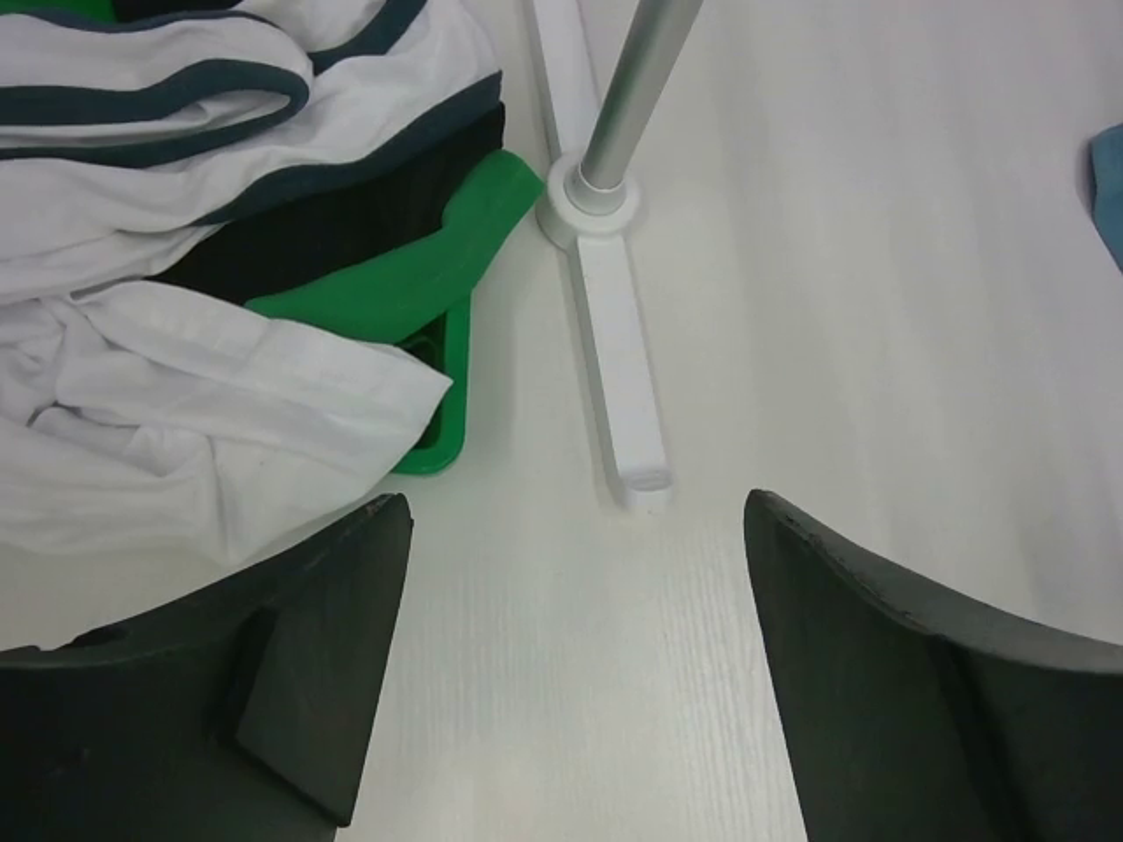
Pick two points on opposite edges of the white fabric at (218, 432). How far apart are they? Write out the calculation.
Actual size ~ 11.1 cm
Endpoints: (211, 557), (226, 303)
Size in the image = sqrt((226 - 211)**2 + (557 - 303)**2) = 254 px
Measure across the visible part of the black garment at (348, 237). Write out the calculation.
Actual size ~ 3.5 cm
Endpoints: (329, 193), (359, 262)
Size in the image = sqrt((359 - 329)**2 + (262 - 193)**2) = 75 px
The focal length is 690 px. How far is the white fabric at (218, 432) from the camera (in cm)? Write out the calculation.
Depth = focal length * actual size / size in the image = 690 * 11.1 / 254 = 30.2 cm
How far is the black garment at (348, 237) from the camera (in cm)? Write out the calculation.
Depth = focal length * actual size / size in the image = 690 * 3.5 / 75 = 32.2 cm
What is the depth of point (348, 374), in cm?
28.9
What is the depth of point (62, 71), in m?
0.296
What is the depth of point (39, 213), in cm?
28.1
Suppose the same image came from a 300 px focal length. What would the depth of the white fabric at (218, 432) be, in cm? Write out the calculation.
Depth = focal length * actual size / size in the image = 300 * 11.1 / 254 = 13.1 cm
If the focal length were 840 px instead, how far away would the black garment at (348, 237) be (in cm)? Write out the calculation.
Depth = focal length * actual size / size in the image = 840 * 3.5 / 75 = 39.2 cm
